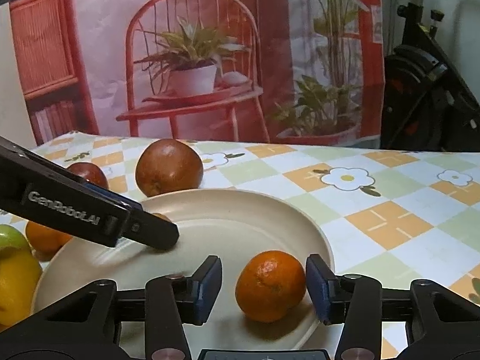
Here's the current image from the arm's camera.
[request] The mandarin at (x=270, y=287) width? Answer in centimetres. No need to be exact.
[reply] 4 cm.
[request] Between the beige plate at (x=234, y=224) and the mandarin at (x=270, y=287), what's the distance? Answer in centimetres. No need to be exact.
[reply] 12 cm.
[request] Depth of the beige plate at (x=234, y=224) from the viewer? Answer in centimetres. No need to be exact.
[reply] 25 cm.
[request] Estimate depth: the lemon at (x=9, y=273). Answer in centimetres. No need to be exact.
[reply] 15 cm.
